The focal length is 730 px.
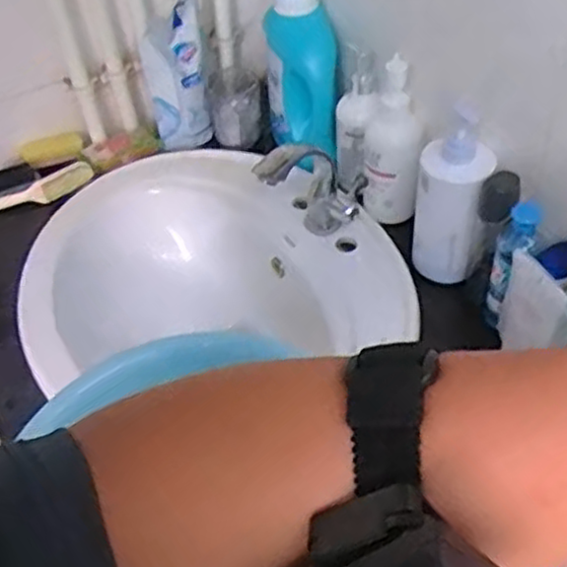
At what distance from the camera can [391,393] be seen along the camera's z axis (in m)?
0.214

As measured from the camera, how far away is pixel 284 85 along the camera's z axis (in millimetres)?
994

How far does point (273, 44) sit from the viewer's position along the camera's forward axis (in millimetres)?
974

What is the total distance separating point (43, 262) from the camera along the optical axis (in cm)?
93.7

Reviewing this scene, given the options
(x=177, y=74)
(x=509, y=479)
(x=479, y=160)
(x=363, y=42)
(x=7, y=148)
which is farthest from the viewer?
(x=7, y=148)

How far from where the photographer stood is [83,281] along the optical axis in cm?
94.4

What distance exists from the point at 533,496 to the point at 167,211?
2.795 feet

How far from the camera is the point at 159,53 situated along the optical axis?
1.007m

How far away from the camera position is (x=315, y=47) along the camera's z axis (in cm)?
97.4

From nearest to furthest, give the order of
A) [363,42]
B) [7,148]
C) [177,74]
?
1. [363,42]
2. [177,74]
3. [7,148]

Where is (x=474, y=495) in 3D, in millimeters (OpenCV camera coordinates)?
(51, 57, 200)

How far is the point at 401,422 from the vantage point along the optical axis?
0.687 ft

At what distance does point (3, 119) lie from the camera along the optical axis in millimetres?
1091

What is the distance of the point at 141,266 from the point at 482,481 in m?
0.803

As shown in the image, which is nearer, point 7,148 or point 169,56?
point 169,56

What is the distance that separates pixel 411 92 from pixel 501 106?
0.111 metres

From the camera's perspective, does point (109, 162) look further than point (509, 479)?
Yes

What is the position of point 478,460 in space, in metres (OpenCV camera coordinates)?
(0.052, 0.047, 0.197)

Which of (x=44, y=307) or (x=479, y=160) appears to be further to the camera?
(x=44, y=307)

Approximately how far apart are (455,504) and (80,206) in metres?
0.885

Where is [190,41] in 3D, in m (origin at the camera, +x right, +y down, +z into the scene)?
(-0.132, -0.343, 1.022)

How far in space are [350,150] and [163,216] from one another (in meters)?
0.269

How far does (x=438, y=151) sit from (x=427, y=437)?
0.637 metres
